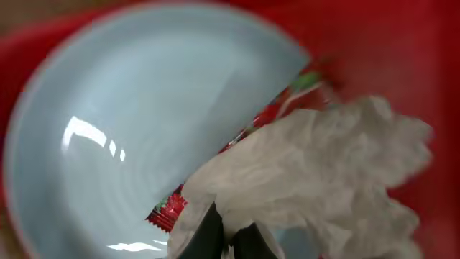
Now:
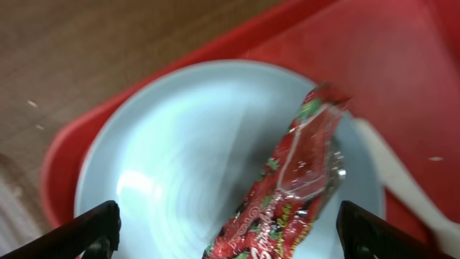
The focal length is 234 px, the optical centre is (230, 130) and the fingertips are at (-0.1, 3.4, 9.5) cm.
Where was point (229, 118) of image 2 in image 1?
[212, 79]
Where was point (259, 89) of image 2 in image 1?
[254, 53]
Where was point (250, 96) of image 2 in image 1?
[241, 60]
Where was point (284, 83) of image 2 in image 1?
[280, 54]
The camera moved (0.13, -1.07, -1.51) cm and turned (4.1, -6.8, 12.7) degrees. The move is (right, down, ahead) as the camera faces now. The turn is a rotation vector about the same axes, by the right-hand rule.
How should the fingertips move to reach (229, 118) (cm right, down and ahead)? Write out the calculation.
Match in image 1: (212, 79)
Lens distortion: small
Corrected for the turn = (212, 79) rotated by (-4.1, 6.8, -12.7) degrees = (231, 98)
Shift in y = 98 − 118 = -20 px
Pixels from centre = 98 − 130 = -32 px
Depth = (focal length × move down − pixels from centre × move ahead) / shift = (234 × (-1.07) − (-32) × (-1.51)) / (-20) = (-250.38 − 48.32) / (-20) = -298.7 / (-20) = 14.9 cm
Right of the camera = (x − centre x) × depth / focal length = (229 − 230) × 14.9 / 234 = -0.1 cm
Down from the camera = (y − centre y) × depth / focal length = (118 − 130) × 14.9 / 234 = -0.8 cm
Offset = (right, down, depth) − fingertips = (-0.1, -0.8, 14.9) − (-0.1, 3.4, 9.5) = (0.0, -4.2, 5.4) cm
Between the fingers? no
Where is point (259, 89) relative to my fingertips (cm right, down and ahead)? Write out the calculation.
Match in image 1: (254, 53)
Lens distortion: small
Corrected for the turn = (254, 53) rotated by (-4.1, 6.8, -12.7) degrees = (266, 64)
Shift in y = 64 − 89 = -25 px
Pixels from centre = 64 − 130 = -66 px
Depth = (focal length × move down − pixels from centre × move ahead) / shift = (234 × (-1.07) − (-66) × (-1.51)) / (-25) = (-250.38 − 99.66) / (-25) = -350.04 / (-25) = 14.0 cm
Right of the camera = (x − centre x) × depth / focal length = (259 − 230) × 14.0 / 234 = 1.7 cm
Down from the camera = (y − centre y) × depth / focal length = (89 − 130) × 14.0 / 234 = -2.5 cm
Offset = (right, down, depth) − fingertips = (1.7, -2.5, 14.0) − (-0.1, 3.4, 9.5) = (1.8, -5.9, 4.5) cm
Between the fingers? no
